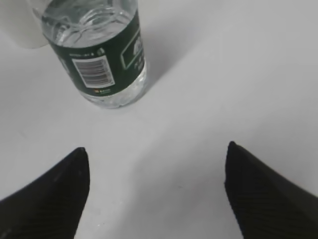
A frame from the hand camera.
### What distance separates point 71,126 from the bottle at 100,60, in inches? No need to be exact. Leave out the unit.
3

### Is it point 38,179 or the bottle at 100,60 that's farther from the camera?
bottle at 100,60

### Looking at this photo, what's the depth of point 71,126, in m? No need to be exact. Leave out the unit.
0.21

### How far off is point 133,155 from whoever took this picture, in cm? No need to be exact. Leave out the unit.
19

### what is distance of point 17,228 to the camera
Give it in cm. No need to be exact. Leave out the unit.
6

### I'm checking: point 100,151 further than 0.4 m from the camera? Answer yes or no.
no

